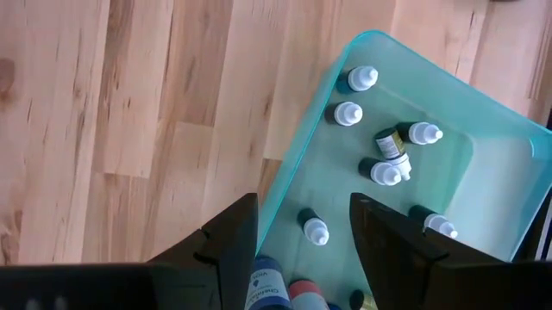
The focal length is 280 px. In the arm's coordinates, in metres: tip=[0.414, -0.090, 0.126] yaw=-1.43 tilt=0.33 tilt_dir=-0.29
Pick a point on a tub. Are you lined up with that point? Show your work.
Tub: pixel (302, 172)
Going straight down, the gripper lands at: (271, 168)
Error right in the image ≈ 0.028 m
Error up in the image ≈ -0.004 m
Image right, in the arm's axes = (cos(yaw), sin(yaw)) = (cos(-1.43), sin(-1.43)) = (0.140, -0.990)
Image up, in the arm's axes = (-sin(yaw), cos(yaw)) = (0.990, 0.140)
Move = error right × image right + error up × image up = 0.028 × (0.140, -0.990) + (-0.004) × (0.990, 0.140) = (0.000, -0.028) m
Target = tip + move = (0.414, -0.090) + (0.000, -0.028) = (0.414, -0.118) m
Distance to move = √(0.000² + (-0.028)²) = 0.028 m
Lined up (within 0.02 m)? 0.028 ≥ 0.02, so no
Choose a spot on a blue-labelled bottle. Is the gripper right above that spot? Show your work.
Blue-labelled bottle: pixel (263, 288)
Going straight down, the gripper lands at: (271, 168)
Error right in the image ≈ -0.010 m
Error up in the image ≈ -0.084 m
Image right, in the arm's axes = (cos(yaw), sin(yaw)) = (cos(-1.43), sin(-1.43)) = (0.140, -0.990)
Image up, in the arm's axes = (-sin(yaw), cos(yaw)) = (0.990, 0.140)
Move = error right × image right + error up × image up = -0.010 × (0.140, -0.990) + (-0.084) × (0.990, 0.140) = (-0.085, -0.002) m
Target = tip + move = (0.414, -0.090) + (-0.085, -0.002) = (0.329, -0.092) m
Distance to move = √((-0.085)² + (-0.002)²) = 0.085 m
Lined up (within 0.02 m)? 0.085 ≥ 0.02, so no
